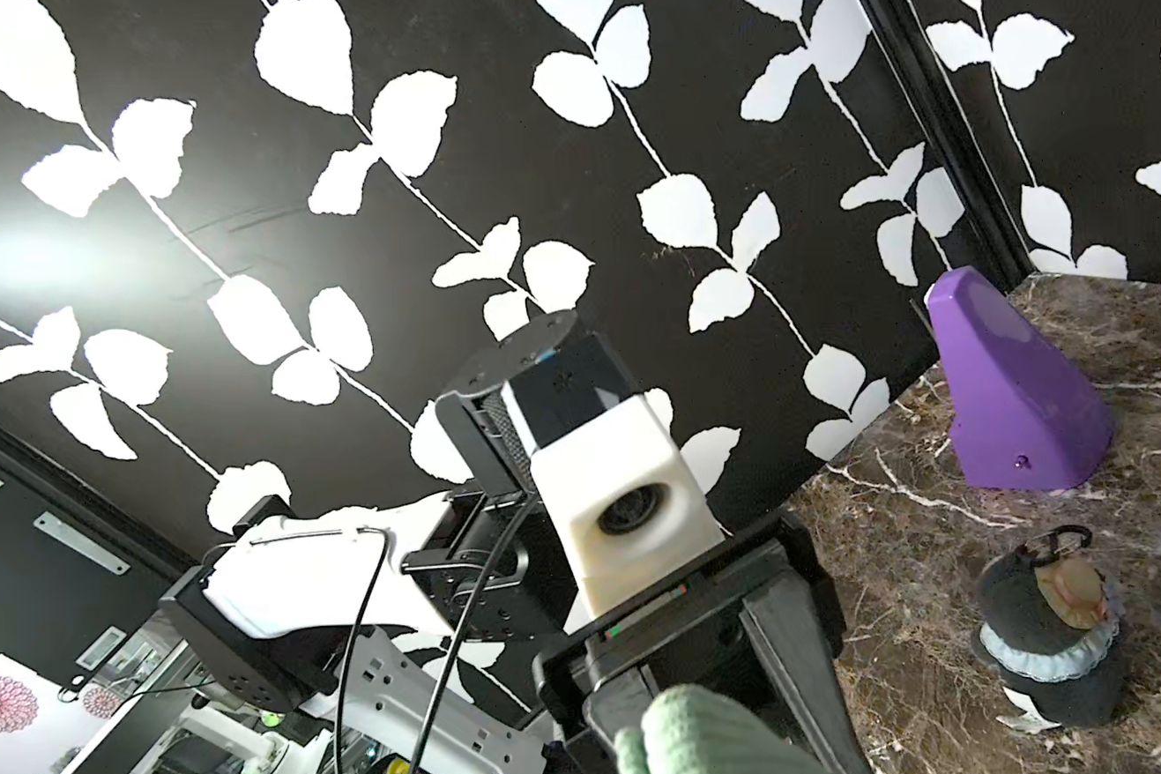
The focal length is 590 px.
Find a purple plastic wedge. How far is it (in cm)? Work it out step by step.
Pixel: (1032, 417)
Edge pixels: (1009, 302), (1042, 489)
Apparent size = √((1042 − 1009)² + (489 − 302)²) = 190 px
Real size ≈ 16.0 cm
Distance from the camera = focal length × real size ÷ apparent size = 590 × 16.0 ÷ 190 = 49.7 cm
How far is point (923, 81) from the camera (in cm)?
69.0
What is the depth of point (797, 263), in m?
0.750
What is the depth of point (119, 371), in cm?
65.5
